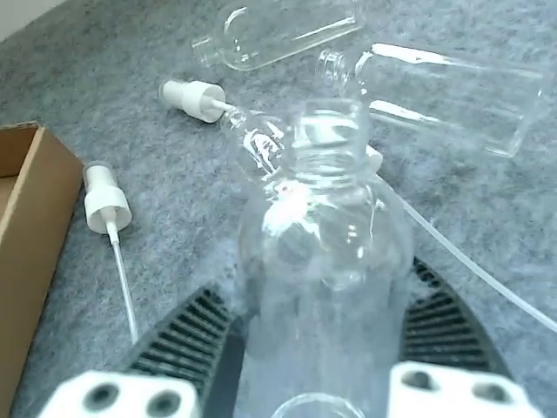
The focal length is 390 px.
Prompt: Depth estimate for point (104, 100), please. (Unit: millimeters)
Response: Point (104, 100) sits about 285 millimeters away.

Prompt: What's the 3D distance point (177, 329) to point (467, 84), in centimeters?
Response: Straight line: 20.9 centimeters.

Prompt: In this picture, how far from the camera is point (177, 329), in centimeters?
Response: Point (177, 329) sits about 9.9 centimeters away.

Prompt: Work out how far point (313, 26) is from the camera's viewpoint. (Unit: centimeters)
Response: Approximately 27.4 centimeters.

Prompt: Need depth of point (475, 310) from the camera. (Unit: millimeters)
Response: About 169 millimeters.

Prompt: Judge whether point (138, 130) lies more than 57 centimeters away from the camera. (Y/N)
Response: N

